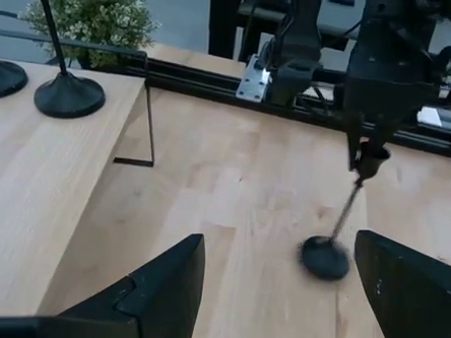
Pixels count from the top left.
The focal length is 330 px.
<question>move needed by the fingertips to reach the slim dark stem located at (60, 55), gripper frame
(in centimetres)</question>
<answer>left by 19.2, up by 6.7 and forward by 24.2</answer>
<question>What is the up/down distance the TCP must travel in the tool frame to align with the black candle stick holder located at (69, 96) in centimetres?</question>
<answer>up by 2.7</answer>
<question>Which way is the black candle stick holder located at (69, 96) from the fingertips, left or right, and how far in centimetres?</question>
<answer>left by 19.1</answer>
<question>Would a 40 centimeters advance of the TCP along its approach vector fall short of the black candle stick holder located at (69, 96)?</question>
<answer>No.</answer>
